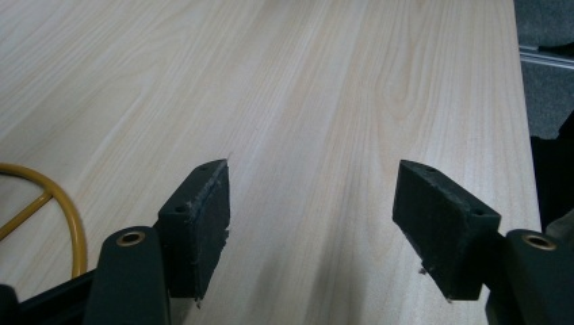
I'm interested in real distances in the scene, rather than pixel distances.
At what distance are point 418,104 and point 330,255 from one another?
105mm

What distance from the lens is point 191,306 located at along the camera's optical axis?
12.2 centimetres

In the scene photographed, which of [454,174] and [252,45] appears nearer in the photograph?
[454,174]

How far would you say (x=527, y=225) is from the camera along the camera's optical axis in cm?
13.4

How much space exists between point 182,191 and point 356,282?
3.32 inches

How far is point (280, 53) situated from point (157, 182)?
11.8 cm

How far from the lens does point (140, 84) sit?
19.3 centimetres

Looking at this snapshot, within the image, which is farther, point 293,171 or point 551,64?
point 551,64

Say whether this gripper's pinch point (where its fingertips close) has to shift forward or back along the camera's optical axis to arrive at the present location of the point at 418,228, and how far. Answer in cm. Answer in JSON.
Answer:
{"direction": "back", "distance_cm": 3.1}

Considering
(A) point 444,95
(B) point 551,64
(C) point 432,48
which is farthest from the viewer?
(B) point 551,64

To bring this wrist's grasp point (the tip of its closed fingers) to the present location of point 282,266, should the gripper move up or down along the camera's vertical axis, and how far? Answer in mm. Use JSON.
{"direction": "down", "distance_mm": 38}

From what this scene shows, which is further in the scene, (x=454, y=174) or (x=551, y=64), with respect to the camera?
(x=551, y=64)

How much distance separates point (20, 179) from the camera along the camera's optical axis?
15.8 centimetres

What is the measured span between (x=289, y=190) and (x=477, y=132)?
110 mm

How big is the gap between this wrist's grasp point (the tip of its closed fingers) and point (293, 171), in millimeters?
41

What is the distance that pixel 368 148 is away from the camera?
0.160 metres

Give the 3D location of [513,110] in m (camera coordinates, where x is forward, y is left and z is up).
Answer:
(0.170, -0.132, 0.031)

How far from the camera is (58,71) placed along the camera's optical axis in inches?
8.03

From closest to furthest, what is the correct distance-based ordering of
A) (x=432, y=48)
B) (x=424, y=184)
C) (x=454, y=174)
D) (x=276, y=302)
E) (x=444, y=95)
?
(x=424, y=184)
(x=276, y=302)
(x=454, y=174)
(x=444, y=95)
(x=432, y=48)

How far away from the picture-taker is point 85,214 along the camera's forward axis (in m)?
0.146

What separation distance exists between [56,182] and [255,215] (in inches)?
4.38

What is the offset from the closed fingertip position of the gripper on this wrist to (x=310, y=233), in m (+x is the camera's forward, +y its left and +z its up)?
(0.023, -0.001, -0.025)

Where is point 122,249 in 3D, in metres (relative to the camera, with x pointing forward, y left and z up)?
(0.065, 0.036, -0.019)

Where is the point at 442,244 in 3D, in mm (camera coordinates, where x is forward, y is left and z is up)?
(72, -38, -20)

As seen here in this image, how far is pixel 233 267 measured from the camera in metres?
0.130

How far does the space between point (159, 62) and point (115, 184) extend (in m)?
0.095

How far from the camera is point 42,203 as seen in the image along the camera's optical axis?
5.87 inches
